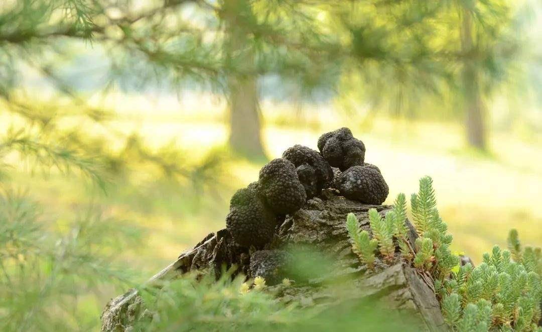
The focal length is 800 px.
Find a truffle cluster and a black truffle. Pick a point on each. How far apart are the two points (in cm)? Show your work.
Truffle cluster: pixel (302, 186), depth ≈ 60.5 cm
Black truffle: pixel (250, 219), depth ≈ 59.9 cm
Offset in the image plane ≈ 4.7 cm
Depth offset = 60.5 − 59.9 = 0.6 cm
Distance = √(offset in the image plane² + depth offset²) = √(4.7² + 0.6²) = 4.7 cm
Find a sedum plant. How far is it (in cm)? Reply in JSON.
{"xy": [361, 241], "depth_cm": 54.8}
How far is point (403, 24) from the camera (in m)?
0.776
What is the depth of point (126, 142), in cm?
63.3
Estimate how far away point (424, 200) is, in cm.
60.5
